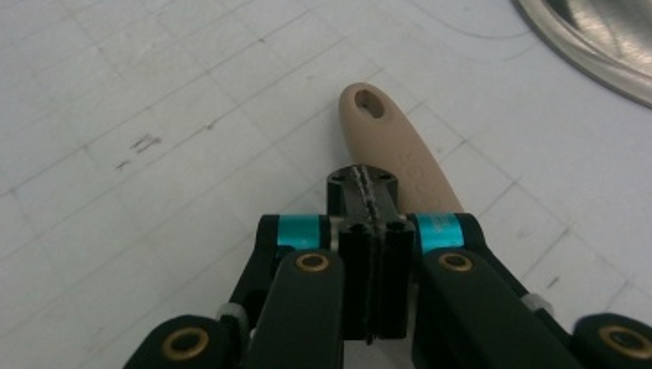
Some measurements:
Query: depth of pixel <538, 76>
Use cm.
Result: 13.8 cm
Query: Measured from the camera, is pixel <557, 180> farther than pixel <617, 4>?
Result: No
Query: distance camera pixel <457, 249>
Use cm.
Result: 6.8 cm
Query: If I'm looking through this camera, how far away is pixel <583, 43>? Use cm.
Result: 14.2 cm
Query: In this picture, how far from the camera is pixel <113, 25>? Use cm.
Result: 14.6 cm
